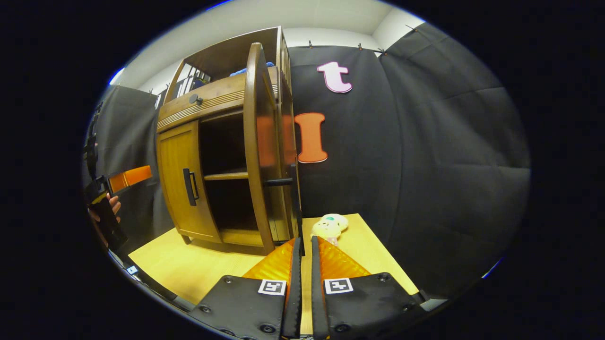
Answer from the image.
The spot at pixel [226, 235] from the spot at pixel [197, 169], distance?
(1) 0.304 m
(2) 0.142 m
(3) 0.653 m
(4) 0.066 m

1

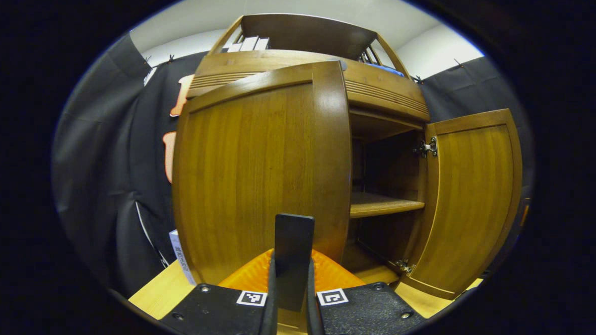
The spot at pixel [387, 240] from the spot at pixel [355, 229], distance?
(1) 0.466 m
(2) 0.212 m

2

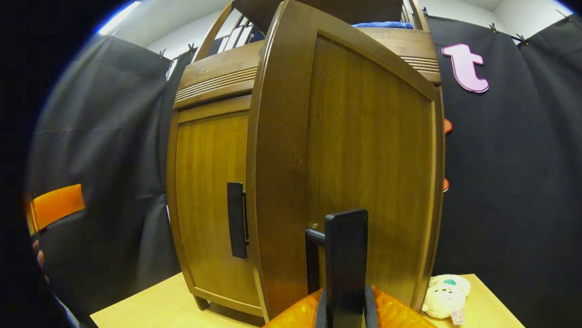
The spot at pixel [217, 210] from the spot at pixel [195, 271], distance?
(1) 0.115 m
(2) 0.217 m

2

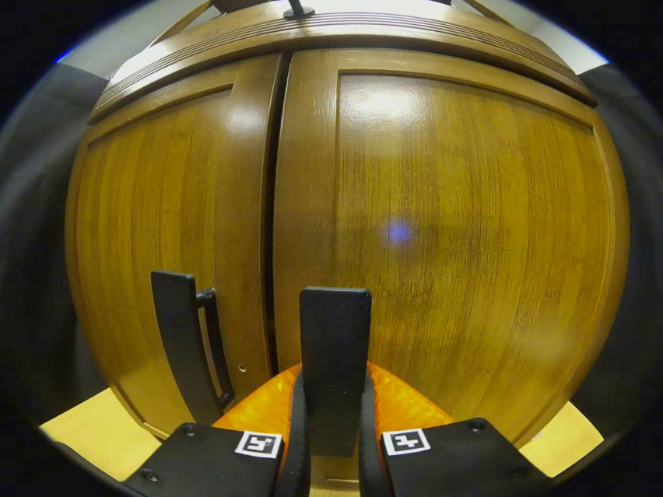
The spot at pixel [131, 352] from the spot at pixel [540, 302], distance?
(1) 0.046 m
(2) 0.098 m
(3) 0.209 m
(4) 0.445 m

4

